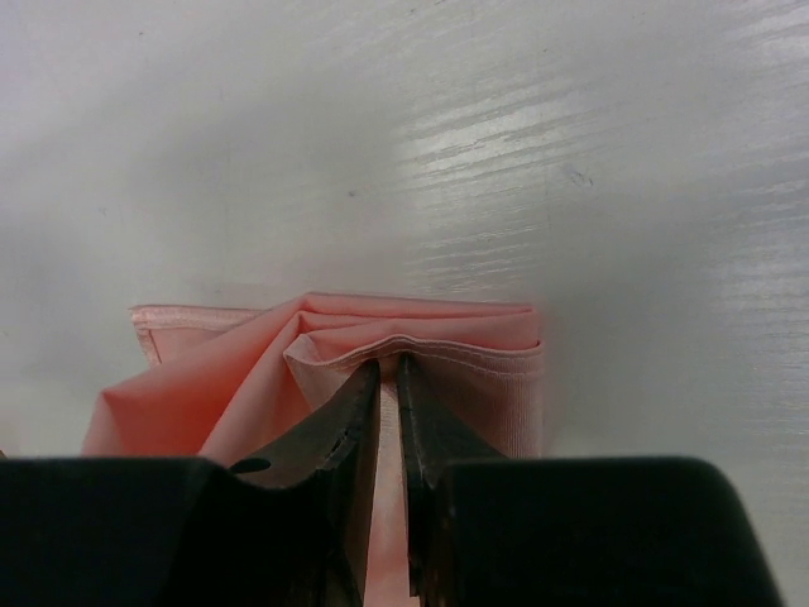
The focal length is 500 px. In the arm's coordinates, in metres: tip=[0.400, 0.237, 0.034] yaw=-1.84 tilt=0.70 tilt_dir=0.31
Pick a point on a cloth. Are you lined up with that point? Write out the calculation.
Cloth: pixel (234, 376)
Spot straight below the gripper: (390, 370)
Gap right in the image ≈ -0.060 m
Gap up in the image ≈ -0.011 m
Image right, in the arm's axes = (cos(yaw), sin(yaw)) = (cos(-1.84), sin(-1.84)) = (-0.266, -0.964)
Image up, in the arm's axes = (-sin(yaw), cos(yaw)) = (0.964, -0.266)
Move = gap right × image right + gap up × image up = -0.060 × (-0.266, -0.964) + (-0.011) × (0.964, -0.266) = (0.005, 0.061) m
Target = tip + move = (0.400, 0.237) + (0.005, 0.061) = (0.405, 0.298) m
Distance to move = √(0.005² + 0.061²) = 0.061 m
Lined up (within 0.02 m)? 0.061 ≥ 0.02, so no
